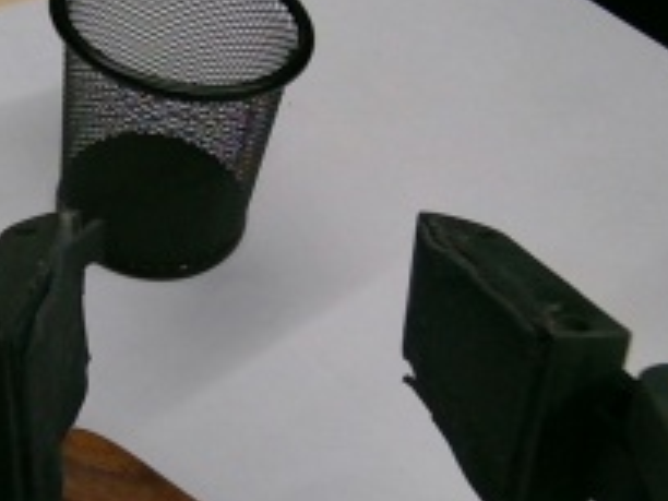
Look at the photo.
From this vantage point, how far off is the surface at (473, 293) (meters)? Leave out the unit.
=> 0.09
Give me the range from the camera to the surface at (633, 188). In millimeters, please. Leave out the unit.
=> 421
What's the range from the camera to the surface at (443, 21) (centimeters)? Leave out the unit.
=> 48
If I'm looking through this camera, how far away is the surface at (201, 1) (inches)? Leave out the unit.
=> 11
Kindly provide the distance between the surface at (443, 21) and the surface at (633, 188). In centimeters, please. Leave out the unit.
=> 16
